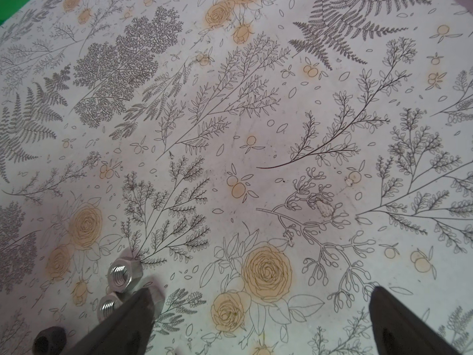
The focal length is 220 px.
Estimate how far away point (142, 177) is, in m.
0.22
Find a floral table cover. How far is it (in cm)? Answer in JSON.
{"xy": [306, 142], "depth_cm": 18.8}
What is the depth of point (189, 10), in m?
0.25
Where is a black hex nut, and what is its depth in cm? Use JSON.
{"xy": [50, 341], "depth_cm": 19.0}
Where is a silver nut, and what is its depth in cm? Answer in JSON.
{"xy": [125, 271], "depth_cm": 19.4}
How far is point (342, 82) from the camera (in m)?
0.19
